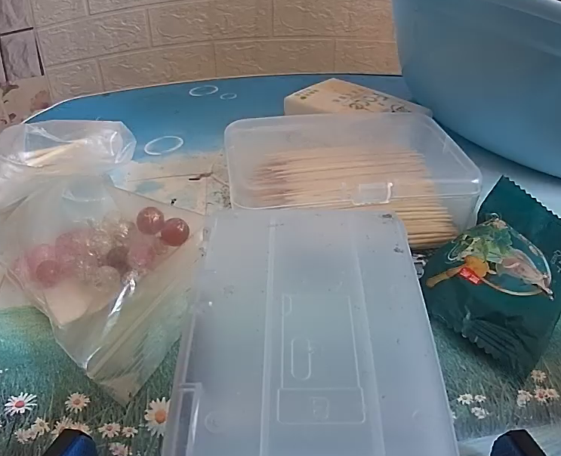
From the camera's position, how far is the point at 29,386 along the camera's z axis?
4.87 inches

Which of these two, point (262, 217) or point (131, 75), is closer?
point (262, 217)

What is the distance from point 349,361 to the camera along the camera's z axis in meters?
0.095

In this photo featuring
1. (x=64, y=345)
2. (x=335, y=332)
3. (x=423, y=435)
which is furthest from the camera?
(x=64, y=345)

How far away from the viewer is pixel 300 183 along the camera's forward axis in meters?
0.154

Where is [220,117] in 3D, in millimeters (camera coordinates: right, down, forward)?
(-35, -66, 267)

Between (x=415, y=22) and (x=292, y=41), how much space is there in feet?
1.775

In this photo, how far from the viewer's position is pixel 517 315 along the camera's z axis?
0.131 m

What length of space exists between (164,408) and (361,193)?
0.302 feet

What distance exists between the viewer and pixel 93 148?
17.9 cm

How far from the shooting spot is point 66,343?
123mm

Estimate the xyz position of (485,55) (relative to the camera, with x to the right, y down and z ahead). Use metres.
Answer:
(0.092, -0.082, 0.188)

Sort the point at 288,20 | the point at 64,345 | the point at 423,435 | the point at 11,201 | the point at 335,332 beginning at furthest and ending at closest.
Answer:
the point at 288,20
the point at 11,201
the point at 64,345
the point at 335,332
the point at 423,435

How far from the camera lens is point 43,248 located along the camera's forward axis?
0.152 meters

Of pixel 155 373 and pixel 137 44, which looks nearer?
pixel 155 373

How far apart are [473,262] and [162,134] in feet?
0.592

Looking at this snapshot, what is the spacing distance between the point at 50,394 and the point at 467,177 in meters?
0.156

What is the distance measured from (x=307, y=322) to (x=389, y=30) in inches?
28.35

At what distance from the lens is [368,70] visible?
0.754m

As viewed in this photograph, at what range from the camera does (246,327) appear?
4.03 inches

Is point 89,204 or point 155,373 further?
point 89,204

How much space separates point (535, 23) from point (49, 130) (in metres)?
0.198

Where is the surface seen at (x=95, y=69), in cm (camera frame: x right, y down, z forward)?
(-31.1, -28.0, 71.7)
